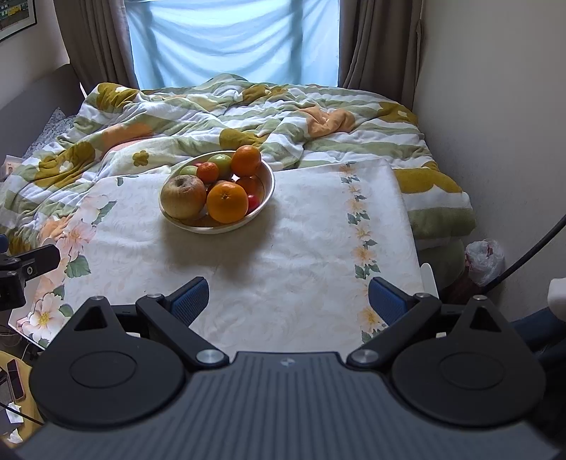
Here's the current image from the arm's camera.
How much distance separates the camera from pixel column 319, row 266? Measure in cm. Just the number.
35.6
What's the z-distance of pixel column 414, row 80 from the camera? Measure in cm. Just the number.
115.2
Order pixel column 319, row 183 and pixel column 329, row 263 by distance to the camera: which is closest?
pixel column 329, row 263
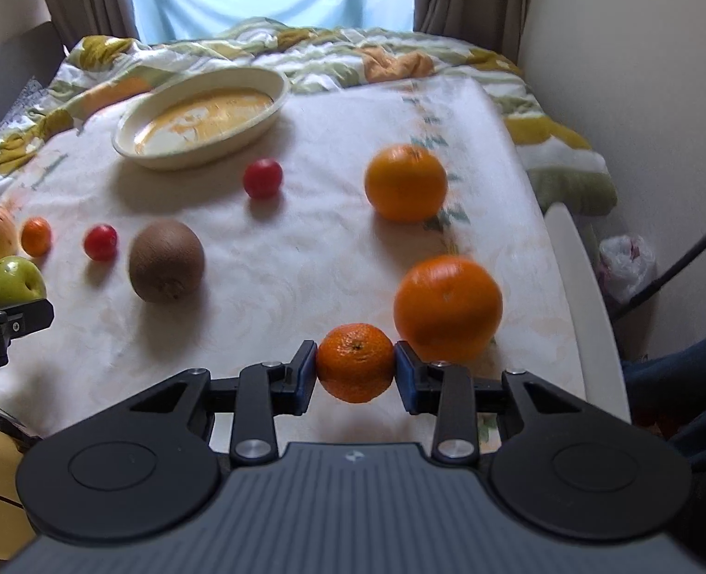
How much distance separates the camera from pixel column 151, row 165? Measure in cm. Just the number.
25.8
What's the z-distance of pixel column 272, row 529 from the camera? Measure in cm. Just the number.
4.0
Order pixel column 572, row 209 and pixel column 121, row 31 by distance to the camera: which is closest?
pixel column 572, row 209
